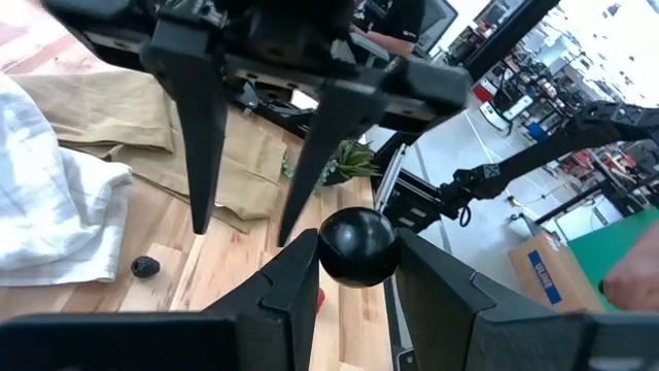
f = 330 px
How far off is the small dark ball near x=356, y=247 from whoever took this picture, in centimeters? Just the number.
Answer:
9.5
The point at x=451, y=90 closer than the point at x=30, y=73?
Answer:
yes
Which object has the greater depth, the point at x=358, y=87 or the point at x=175, y=190?
Answer:
point at x=175, y=190
If you measured from the camera, would the point at x=30, y=119 or the point at x=518, y=260 be closer?
Answer:
point at x=30, y=119
In this picture, how far from the camera is the point at x=115, y=124, in centimeters? Just the number.
Answer:
45.3
